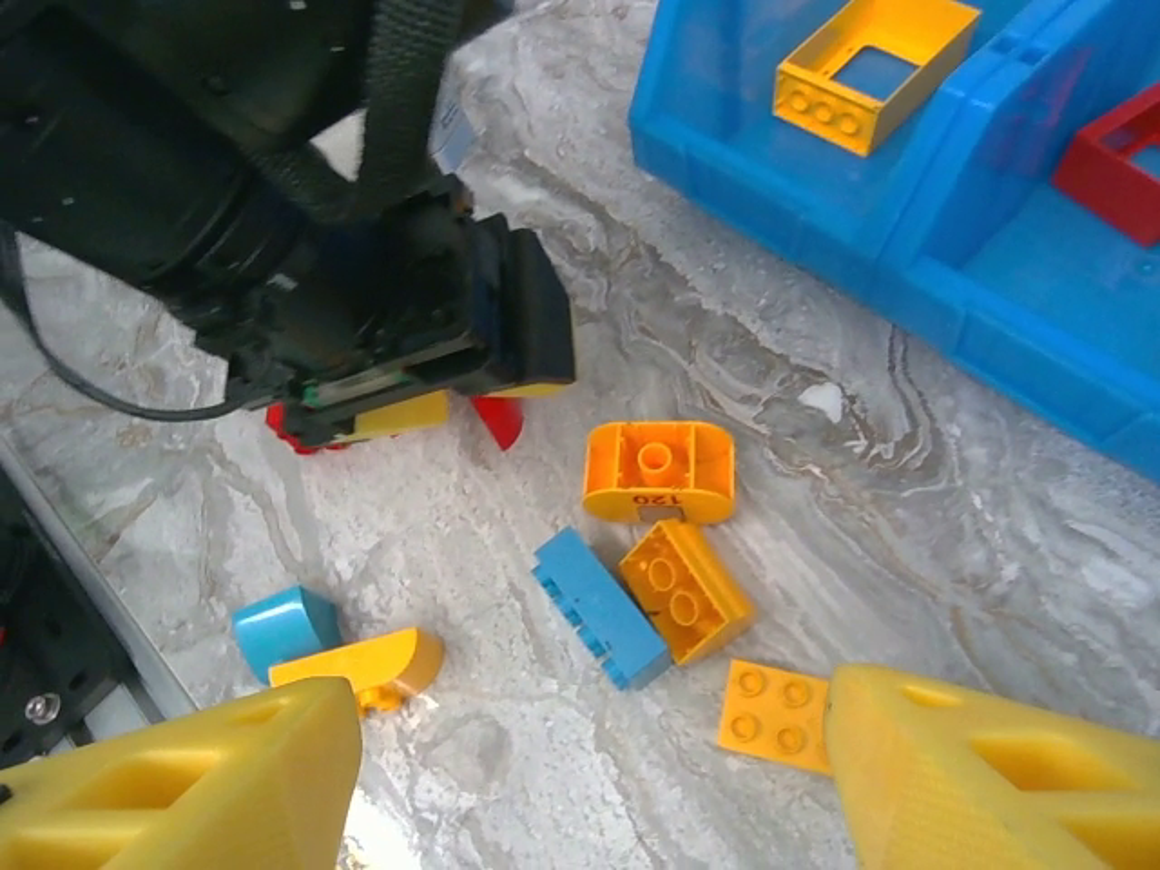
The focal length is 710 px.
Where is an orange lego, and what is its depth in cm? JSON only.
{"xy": [682, 588], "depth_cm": 27.7}
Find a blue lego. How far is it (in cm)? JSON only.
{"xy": [599, 608], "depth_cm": 27.2}
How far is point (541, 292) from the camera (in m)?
0.24
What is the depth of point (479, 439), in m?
0.35
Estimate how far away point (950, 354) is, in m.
0.30
